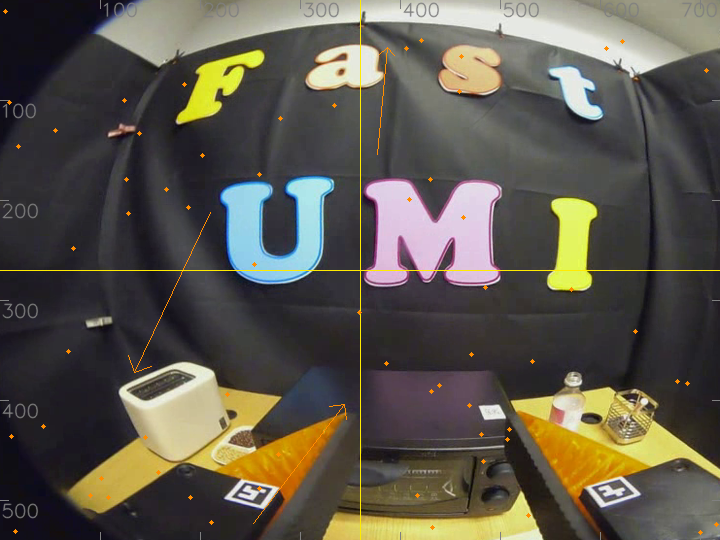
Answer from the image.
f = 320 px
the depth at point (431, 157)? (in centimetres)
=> 81.9
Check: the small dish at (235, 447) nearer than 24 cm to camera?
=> No.
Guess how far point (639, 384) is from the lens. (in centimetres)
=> 73.8
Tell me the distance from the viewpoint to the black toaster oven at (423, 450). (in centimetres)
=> 27.8
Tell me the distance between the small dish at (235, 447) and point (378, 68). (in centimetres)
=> 120.4
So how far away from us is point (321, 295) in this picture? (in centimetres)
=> 85.1
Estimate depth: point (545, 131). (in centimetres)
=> 79.6
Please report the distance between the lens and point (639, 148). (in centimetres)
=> 76.3
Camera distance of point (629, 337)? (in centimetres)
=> 77.9
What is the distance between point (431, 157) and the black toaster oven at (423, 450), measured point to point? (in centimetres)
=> 80.0
